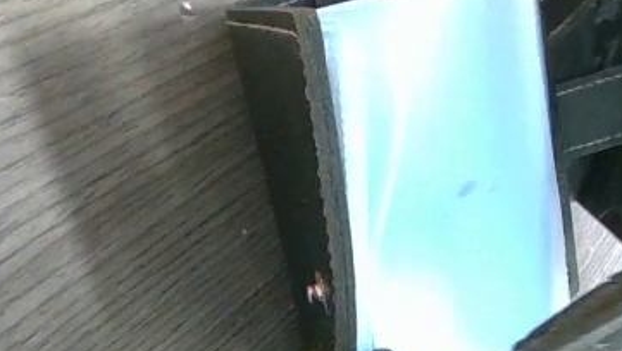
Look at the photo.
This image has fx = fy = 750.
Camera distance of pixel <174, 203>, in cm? 16.6 centimeters.
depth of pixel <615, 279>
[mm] 139 millimeters.
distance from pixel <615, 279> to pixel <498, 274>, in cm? 3.3 centimeters.
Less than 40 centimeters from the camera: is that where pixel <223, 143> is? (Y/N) Y.
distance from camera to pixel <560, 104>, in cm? 19.7 centimeters.
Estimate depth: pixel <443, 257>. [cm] 15.9 centimeters.
